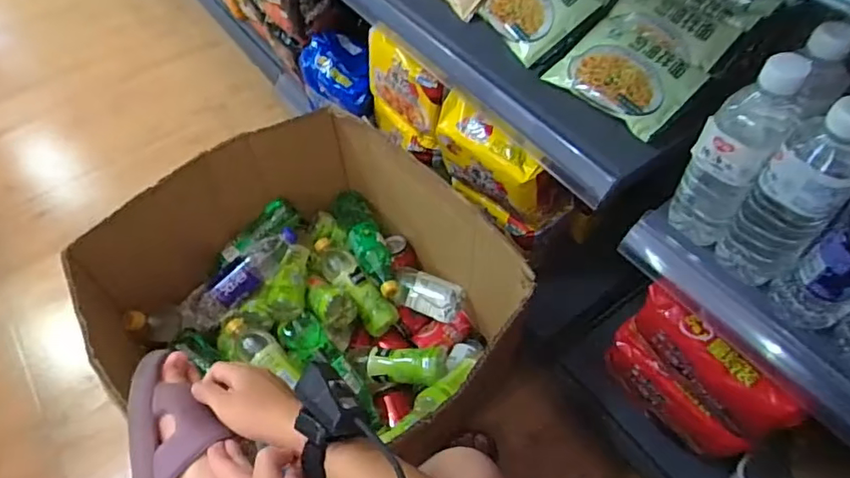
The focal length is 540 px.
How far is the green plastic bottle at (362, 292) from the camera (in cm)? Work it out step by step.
Edge pixels: (327, 250), (389, 329)
Actual span ≈ 18.8 cm
Span in pixels = √((389 - 327)² + (329 - 250)²) = 100 px
Depth = focal length × actual span / span in pixels = 540 × 18.8 / 100 = 101.5 cm
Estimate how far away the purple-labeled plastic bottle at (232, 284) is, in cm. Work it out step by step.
Edge pixels: (187, 323), (294, 233)
Actual span ≈ 24.6 cm
Span in pixels = √((294 - 187)² + (323 - 233)²) = 140 px
Depth = focal length × actual span / span in pixels = 540 × 24.6 / 140 = 94.9 cm
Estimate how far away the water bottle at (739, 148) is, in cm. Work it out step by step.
Edge pixels: (798, 54), (679, 231)
Actual span ≈ 20.7 cm
Span in pixels = √((798 - 679)² + (231 - 54)²) = 213 px
Depth = focal length × actual span / span in pixels = 540 × 20.7 / 213 = 52.5 cm
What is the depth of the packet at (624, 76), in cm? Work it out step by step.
Edge pixels: (580, 40), (672, 117)
Actual span ≈ 15.7 cm
Span in pixels = √((672 - 580)² + (117 - 40)²) = 120 px
Depth = focal length × actual span / span in pixels = 540 × 15.7 / 120 = 70.7 cm
